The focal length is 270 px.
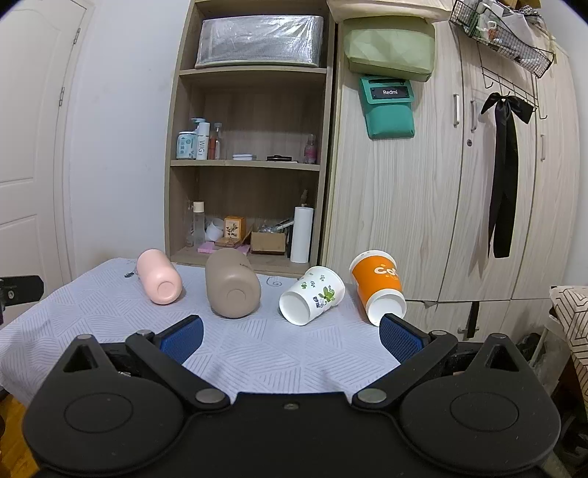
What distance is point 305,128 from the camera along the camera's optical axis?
939 millimetres

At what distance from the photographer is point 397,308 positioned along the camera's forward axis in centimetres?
36.3

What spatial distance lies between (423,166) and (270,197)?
57.1cm

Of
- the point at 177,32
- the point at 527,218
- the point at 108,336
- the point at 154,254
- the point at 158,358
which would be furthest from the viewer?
the point at 177,32

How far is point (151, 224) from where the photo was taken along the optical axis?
1136mm

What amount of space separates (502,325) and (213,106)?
141.8 cm

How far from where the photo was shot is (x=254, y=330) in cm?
33.7

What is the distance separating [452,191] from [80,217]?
1.656 m

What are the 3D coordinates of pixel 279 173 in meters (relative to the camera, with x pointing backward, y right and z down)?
(-0.988, -0.052, -0.300)

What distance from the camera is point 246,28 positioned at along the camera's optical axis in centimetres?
58.9

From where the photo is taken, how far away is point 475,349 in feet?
0.252

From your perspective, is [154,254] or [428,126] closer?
[154,254]

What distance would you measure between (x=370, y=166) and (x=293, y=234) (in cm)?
32.4

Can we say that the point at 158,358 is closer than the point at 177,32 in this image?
Yes

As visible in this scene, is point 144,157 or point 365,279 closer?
point 365,279

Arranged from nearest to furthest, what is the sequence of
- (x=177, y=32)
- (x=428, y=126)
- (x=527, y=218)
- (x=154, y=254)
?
(x=154, y=254), (x=428, y=126), (x=527, y=218), (x=177, y=32)

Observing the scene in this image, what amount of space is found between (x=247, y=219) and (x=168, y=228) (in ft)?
1.090

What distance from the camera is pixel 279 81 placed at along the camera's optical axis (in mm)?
749

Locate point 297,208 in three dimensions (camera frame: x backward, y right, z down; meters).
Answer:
(-0.826, 0.011, -0.140)

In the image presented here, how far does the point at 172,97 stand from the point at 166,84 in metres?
0.446

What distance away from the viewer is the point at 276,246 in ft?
2.956

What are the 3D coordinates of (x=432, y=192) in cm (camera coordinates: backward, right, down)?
(-67.3, 38.3, -17.1)

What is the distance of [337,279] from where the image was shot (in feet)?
1.271
